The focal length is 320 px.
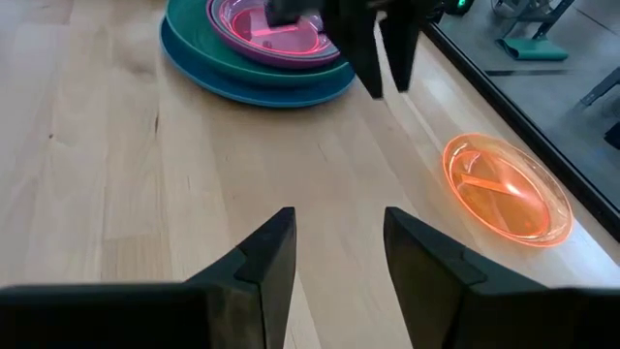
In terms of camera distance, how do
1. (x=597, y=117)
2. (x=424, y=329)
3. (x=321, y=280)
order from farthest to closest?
(x=597, y=117)
(x=321, y=280)
(x=424, y=329)

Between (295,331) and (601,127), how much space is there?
3.36 meters

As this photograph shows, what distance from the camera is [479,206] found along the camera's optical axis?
1.129ft

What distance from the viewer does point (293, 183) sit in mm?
305

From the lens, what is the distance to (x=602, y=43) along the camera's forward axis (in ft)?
12.31

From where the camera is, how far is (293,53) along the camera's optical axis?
371mm

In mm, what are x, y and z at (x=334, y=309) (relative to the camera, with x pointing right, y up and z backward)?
(19, -102, -241)

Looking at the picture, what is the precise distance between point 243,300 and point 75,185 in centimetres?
27.3

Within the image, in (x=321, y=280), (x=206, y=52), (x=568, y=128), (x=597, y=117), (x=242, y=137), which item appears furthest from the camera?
(x=597, y=117)

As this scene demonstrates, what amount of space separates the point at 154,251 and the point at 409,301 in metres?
0.21

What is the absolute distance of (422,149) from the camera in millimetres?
382

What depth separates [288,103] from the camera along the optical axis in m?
0.35

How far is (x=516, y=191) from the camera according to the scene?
37.5cm

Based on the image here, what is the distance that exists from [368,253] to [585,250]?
25.7cm

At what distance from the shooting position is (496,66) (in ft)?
9.17

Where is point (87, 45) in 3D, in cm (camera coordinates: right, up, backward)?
(-25.7, 15.1, -36.1)

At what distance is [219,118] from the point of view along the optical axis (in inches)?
13.22

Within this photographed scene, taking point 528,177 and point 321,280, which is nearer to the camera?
point 321,280

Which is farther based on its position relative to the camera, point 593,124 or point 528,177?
point 593,124

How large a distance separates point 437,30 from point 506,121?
0.743ft

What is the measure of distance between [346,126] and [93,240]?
10.66 inches

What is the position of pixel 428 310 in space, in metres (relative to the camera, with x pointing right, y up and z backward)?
(0.028, -0.032, -0.075)

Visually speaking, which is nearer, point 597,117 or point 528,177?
point 528,177
